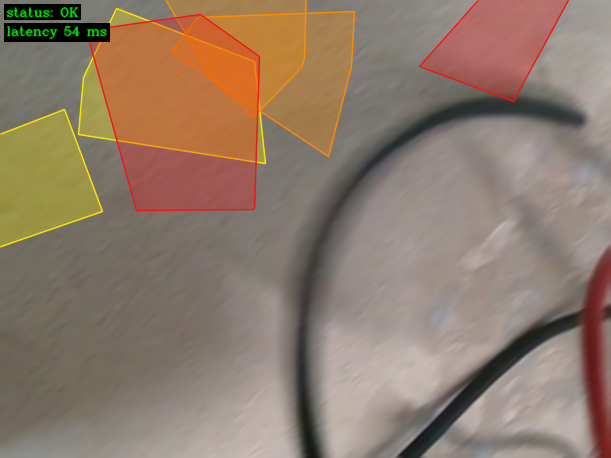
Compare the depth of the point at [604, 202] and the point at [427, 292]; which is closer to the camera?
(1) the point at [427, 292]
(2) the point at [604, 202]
1
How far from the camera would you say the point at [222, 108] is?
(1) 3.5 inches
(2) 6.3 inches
1
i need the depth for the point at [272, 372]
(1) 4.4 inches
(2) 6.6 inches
1
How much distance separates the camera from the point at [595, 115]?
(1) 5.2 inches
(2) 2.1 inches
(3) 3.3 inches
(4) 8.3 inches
1
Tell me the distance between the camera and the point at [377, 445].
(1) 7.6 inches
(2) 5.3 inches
2
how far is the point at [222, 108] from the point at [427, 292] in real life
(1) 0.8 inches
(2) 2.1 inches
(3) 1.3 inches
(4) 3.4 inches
2
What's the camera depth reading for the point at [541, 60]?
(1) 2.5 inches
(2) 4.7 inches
2
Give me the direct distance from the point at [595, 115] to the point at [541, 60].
0.9 inches
